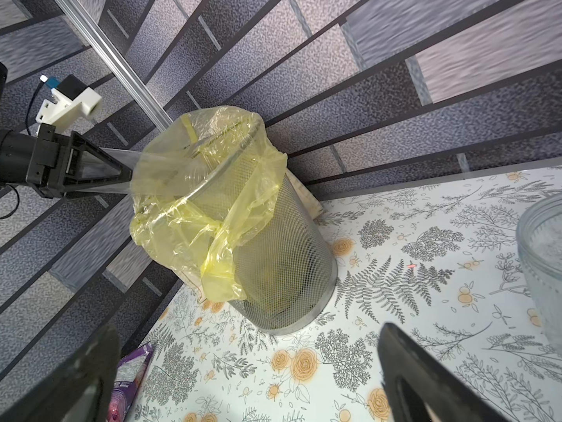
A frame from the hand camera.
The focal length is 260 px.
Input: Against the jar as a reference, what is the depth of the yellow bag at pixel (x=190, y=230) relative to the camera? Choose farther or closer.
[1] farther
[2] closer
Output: 1
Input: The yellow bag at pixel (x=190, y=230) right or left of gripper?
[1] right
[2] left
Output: 2
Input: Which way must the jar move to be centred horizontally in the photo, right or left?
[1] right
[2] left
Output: 2
